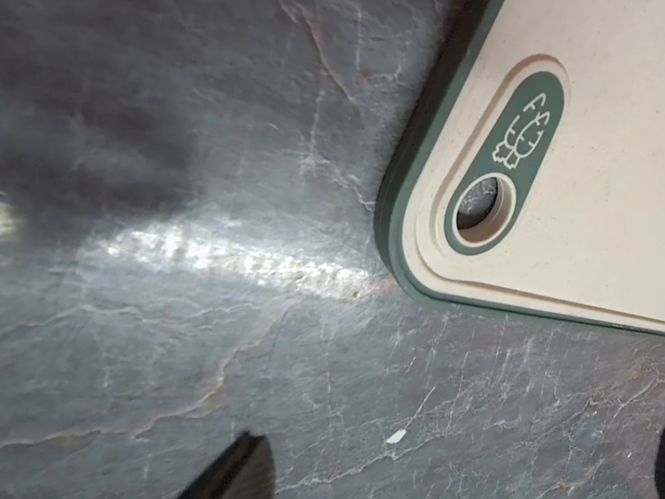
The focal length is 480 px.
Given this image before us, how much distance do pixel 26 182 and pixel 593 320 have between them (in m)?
0.220

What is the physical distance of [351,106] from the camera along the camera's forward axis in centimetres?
13.5

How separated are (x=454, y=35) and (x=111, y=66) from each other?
0.084 meters

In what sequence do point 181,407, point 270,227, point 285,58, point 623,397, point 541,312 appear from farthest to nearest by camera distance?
point 623,397
point 541,312
point 181,407
point 270,227
point 285,58

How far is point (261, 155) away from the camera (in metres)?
0.134

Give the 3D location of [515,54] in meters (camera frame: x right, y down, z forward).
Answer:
(0.055, -0.056, 0.134)

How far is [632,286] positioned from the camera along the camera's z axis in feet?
0.734

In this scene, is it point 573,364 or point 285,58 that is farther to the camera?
point 573,364

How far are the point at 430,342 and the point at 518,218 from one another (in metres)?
0.060

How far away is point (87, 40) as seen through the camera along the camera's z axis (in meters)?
0.111

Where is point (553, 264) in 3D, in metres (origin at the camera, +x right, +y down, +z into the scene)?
(0.093, 0.007, 0.190)

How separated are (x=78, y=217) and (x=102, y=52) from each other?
0.118 feet

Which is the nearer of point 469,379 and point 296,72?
point 296,72

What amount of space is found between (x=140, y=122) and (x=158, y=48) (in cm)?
1.6

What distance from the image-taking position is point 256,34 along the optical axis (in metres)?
0.119

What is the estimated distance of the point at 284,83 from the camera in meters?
0.126

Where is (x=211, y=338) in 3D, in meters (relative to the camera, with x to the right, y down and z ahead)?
(-0.032, 0.023, 0.158)

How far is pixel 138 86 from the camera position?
0.386 ft

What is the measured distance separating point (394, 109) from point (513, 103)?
3.9 cm

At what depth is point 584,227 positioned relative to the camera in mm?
187

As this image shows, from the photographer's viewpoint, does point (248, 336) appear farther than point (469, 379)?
No

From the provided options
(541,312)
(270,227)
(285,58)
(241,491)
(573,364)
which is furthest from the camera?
(573,364)

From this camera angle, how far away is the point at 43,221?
127mm
